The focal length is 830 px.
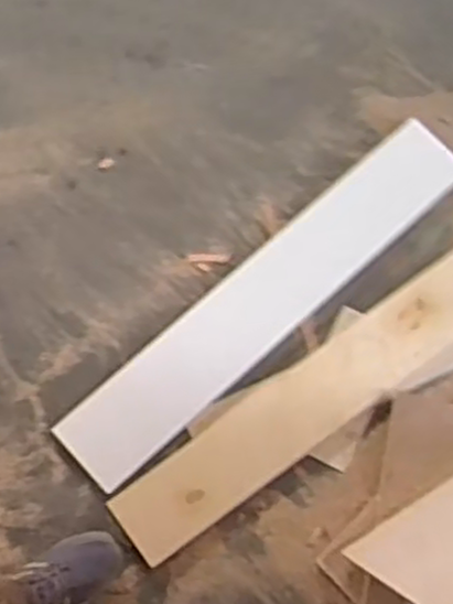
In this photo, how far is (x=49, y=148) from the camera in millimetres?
1557

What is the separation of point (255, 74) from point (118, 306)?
0.532 meters

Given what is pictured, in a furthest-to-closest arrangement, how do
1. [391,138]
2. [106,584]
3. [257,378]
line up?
[391,138]
[257,378]
[106,584]

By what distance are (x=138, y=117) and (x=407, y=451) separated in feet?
2.579

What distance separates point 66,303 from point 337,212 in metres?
0.520

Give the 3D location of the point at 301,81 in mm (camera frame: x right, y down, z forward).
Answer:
(144, -426, 1655)

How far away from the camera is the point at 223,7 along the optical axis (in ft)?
5.347

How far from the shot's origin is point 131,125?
5.227 ft

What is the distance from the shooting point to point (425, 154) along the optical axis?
1591 millimetres

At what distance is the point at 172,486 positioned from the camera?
1391 mm

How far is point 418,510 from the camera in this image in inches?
54.38

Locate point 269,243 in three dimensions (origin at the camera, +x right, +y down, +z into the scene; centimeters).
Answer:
(7.7, -10.6, 153.2)

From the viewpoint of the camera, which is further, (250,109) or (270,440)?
(250,109)

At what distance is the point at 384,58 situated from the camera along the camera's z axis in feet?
5.510

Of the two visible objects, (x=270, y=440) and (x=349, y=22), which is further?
(x=349, y=22)

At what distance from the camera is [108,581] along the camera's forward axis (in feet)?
4.307

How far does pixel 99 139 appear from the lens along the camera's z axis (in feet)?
5.175

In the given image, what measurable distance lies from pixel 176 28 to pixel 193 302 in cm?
54.3

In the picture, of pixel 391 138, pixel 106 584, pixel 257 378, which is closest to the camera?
pixel 106 584

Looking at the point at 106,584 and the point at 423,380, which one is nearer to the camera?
the point at 106,584

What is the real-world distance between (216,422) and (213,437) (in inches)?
1.01

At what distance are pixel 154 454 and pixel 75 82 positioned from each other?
0.726m

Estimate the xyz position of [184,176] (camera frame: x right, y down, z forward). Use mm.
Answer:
(-78, -231, 1563)
